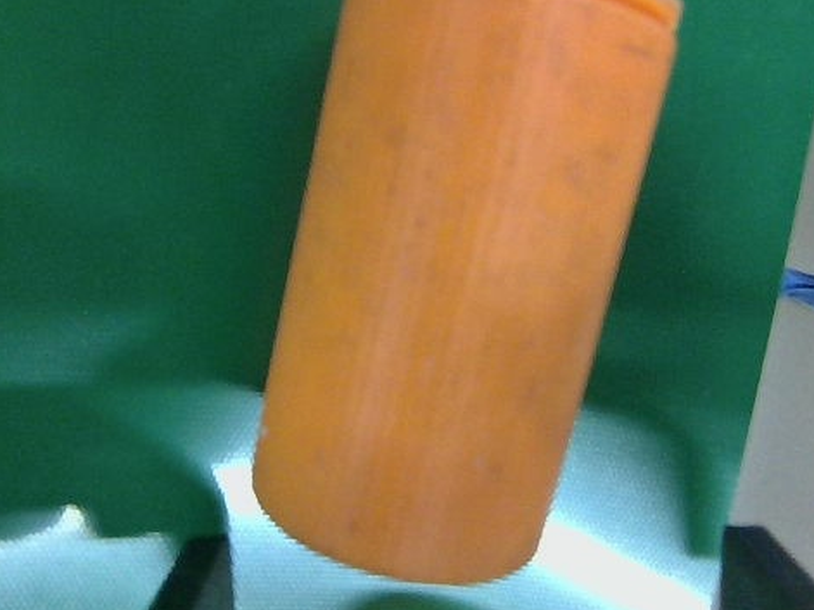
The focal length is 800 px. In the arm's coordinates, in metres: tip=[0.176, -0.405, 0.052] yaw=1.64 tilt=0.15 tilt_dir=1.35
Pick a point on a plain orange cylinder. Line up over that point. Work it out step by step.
Plain orange cylinder: at (469, 261)
Where the gripper would land: (471, 554)
Offset right in the picture ≈ -0.010 m
Offset up in the picture ≈ 0.066 m
Picture right, in the arm's axes = (cos(yaw), sin(yaw)) = (cos(1.64), sin(1.64)) = (-0.069, 0.998)
Picture up, in the arm's axes = (-sin(yaw), cos(yaw)) = (-0.998, -0.069)
Move = offset right × picture right + offset up × picture up = -0.010 × (-0.069, 0.998) + 0.066 × (-0.998, -0.069) = (-0.065, -0.015) m
Goal = tip + move = (0.176, -0.405) + (-0.065, -0.015) = (0.111, -0.420) m
Length of the move = √((-0.065)² + (-0.015)²) = 0.067 m
Lined up already (within 0.02 m)? 0.067 ≥ 0.02, so no
